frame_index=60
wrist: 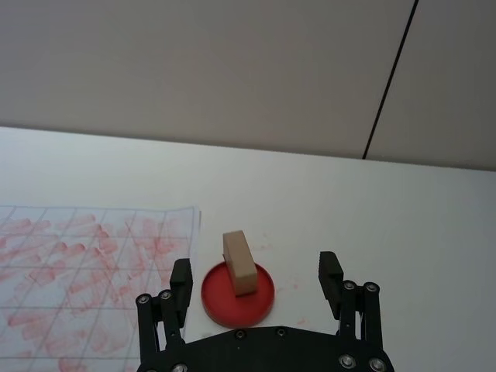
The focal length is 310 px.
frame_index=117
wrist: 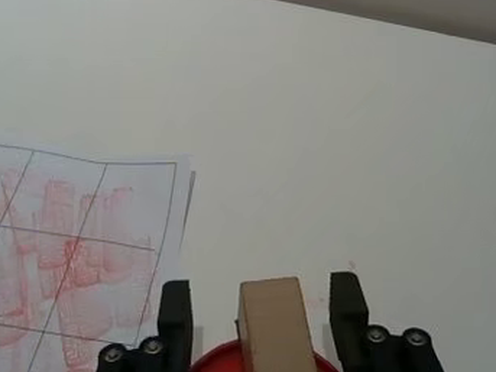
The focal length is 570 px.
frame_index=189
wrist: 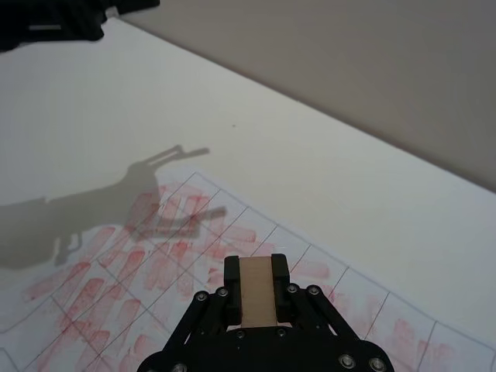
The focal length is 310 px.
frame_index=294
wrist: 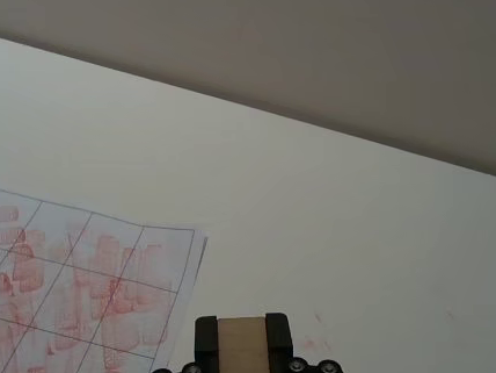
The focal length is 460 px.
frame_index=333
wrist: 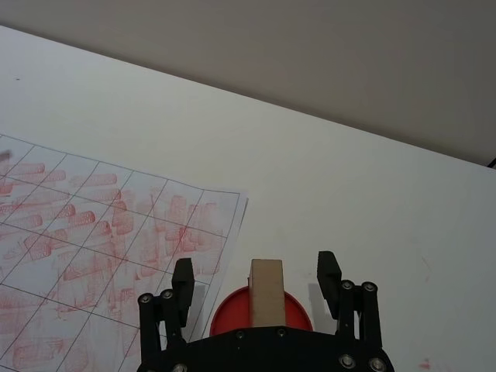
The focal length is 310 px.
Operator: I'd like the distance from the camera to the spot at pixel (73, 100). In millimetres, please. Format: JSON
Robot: {"result_mm": 318}
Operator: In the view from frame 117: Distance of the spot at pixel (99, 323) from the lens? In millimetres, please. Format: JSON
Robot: {"result_mm": 207}
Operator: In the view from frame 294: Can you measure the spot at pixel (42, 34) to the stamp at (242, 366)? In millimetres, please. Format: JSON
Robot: {"result_mm": 336}
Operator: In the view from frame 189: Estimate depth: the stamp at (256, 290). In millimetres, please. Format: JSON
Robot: {"result_mm": 150}
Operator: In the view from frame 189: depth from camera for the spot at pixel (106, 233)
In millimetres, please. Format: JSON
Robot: {"result_mm": 266}
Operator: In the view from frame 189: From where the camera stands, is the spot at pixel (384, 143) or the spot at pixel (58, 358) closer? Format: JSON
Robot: {"result": "spot at pixel (58, 358)"}
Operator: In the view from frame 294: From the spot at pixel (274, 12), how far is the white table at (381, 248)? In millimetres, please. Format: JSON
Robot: {"result_mm": 167}
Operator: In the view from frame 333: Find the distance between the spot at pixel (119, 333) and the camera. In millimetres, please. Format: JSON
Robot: {"result_mm": 186}
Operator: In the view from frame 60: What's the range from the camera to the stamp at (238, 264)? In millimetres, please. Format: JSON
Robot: {"result_mm": 246}
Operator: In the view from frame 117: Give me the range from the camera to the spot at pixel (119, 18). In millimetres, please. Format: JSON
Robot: {"result_mm": 302}
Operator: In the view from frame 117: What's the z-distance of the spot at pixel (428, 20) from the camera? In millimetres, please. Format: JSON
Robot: {"result_mm": 314}
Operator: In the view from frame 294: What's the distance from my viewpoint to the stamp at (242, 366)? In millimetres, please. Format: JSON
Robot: {"result_mm": 147}
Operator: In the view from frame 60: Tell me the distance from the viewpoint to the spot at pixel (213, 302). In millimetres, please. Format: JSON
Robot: {"result_mm": 256}
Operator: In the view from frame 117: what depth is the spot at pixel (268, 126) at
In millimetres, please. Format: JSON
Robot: {"result_mm": 267}
